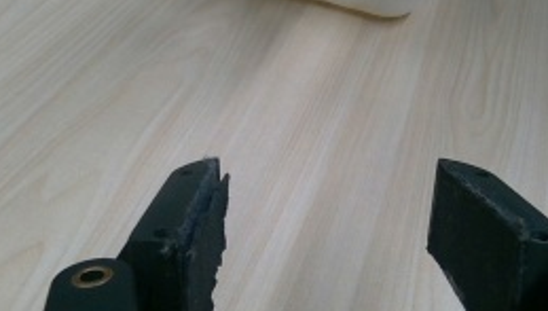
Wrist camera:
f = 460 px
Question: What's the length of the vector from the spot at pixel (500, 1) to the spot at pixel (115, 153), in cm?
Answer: It comes to 27.8 cm.

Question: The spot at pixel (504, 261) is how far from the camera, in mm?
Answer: Roughly 72 mm.

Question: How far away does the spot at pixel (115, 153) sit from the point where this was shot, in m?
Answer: The spot at pixel (115, 153) sits about 0.229 m away.

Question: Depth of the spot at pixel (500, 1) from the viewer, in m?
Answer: Close to 0.322 m.

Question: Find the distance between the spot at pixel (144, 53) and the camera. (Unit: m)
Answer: Around 0.278 m.

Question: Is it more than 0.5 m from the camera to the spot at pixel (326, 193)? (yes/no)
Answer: no

